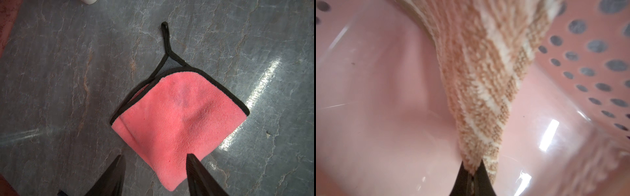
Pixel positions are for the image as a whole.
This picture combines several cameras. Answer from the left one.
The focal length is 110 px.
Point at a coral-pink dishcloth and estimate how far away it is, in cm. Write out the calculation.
Location: (178, 122)
Opposite edges: (141, 157), (215, 86)
Apparent span = √((215 - 141)² + (157 - 86)²) = 103 px
Real span ≈ 16.2 cm
Distance = focal length × real span / apparent span = 110 × 16.2 / 103 = 17.3 cm
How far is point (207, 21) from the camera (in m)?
0.187
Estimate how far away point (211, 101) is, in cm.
16.4
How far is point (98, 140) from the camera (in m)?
0.225
